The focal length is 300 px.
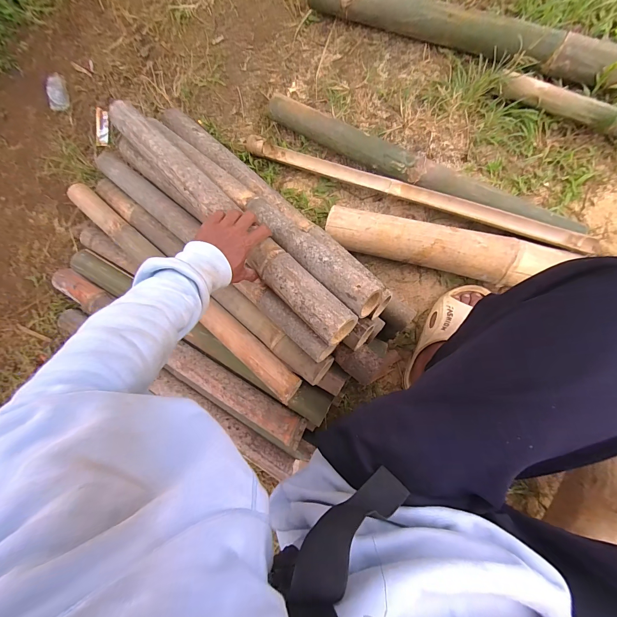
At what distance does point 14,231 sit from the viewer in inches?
32.39

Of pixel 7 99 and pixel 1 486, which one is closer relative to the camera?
pixel 1 486

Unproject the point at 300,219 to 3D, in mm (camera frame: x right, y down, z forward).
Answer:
(-15, -173, 591)

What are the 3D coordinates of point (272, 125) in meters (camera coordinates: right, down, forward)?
(-0.087, -0.447, 0.737)

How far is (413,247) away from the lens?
1.912 ft

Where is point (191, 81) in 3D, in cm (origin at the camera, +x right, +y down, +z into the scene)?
(-29.2, -56.9, 75.6)

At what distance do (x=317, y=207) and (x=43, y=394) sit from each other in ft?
2.024

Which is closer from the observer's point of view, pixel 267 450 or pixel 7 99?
pixel 267 450

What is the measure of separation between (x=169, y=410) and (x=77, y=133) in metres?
0.910

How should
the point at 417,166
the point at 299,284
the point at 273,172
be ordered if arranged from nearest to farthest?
the point at 299,284 → the point at 417,166 → the point at 273,172

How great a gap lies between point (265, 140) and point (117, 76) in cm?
45.4

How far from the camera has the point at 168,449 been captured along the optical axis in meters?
0.229

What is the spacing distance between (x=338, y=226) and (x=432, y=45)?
472 mm

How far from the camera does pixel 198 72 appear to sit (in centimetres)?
75.4

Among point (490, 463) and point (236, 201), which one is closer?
point (490, 463)

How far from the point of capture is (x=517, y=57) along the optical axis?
22.06 inches

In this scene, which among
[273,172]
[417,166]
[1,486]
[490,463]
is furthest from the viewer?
[273,172]

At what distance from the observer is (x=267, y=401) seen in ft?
2.045

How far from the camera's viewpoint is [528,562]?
0.882 ft

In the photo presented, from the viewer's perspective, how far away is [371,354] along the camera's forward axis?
0.561m

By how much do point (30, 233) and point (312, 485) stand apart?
3.218ft

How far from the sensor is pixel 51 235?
2.701 feet

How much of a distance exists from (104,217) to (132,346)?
20.43 inches
